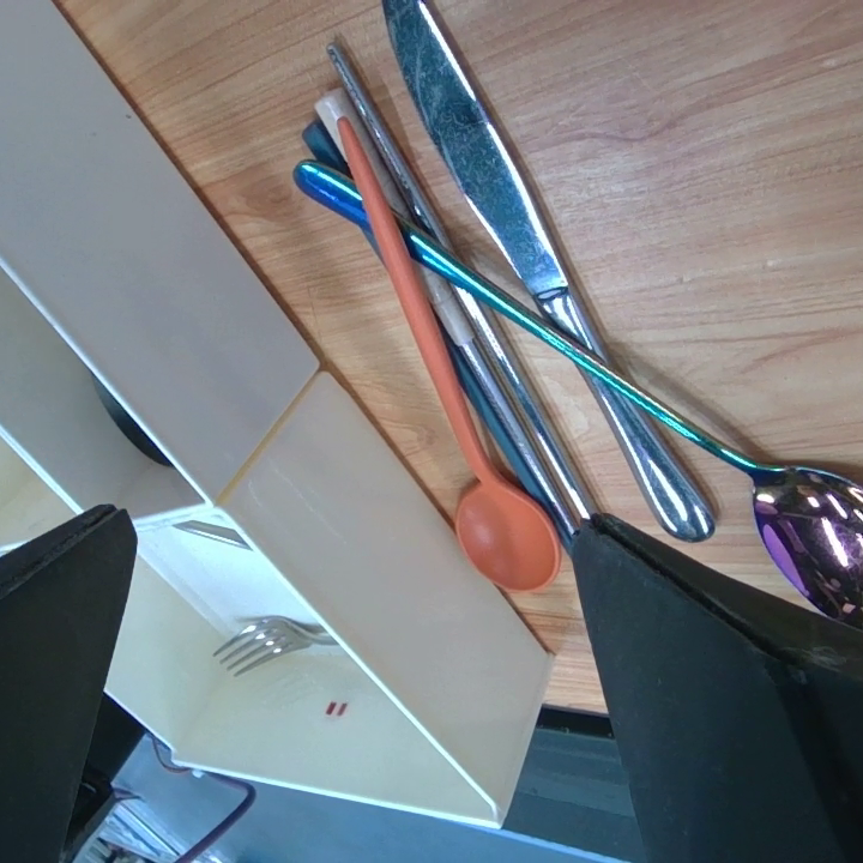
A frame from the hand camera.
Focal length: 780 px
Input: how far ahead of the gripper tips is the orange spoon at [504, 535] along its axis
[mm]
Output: 64 mm
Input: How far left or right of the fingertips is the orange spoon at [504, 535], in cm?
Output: right 5.4 cm
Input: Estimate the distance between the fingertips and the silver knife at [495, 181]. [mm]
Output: 100 mm
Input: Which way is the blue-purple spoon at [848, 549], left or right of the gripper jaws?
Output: right
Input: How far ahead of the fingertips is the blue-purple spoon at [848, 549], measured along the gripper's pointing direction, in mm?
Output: 23 mm
